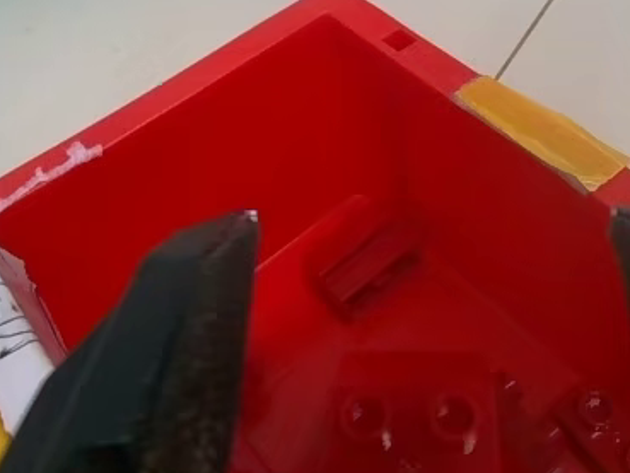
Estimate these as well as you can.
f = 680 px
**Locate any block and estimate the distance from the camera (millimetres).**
(407, 443), 129 millimeters

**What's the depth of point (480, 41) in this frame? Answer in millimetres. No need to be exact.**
Estimated at 254 millimeters.

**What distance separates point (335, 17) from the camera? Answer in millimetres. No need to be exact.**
167 millimeters or so.

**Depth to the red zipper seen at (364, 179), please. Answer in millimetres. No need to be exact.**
I don't see any red zipper in this image.

